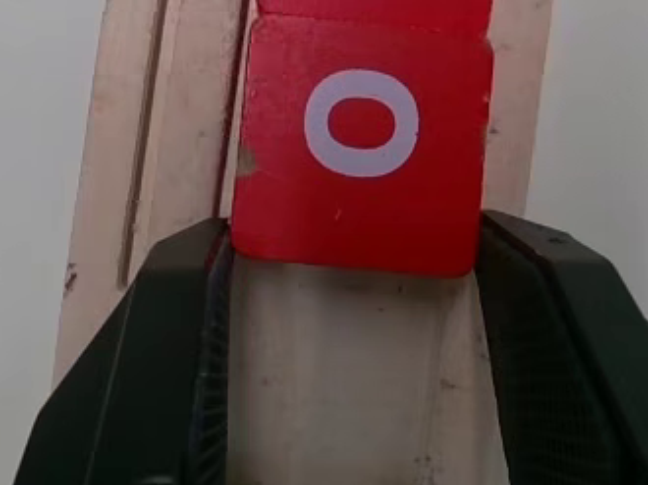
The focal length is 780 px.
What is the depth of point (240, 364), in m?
0.099
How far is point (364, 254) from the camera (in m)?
0.092
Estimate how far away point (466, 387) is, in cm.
10.7
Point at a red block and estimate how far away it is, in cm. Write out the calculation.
Location: (364, 130)
Edge pixels: (242, 134), (482, 159)
Apparent size = √((482 - 242)² + (159 - 134)²) = 241 px
Actual size ≈ 2.9 cm
Depth = focal length × actual size / apparent size = 780 × 2.9 / 241 = 9.4 cm
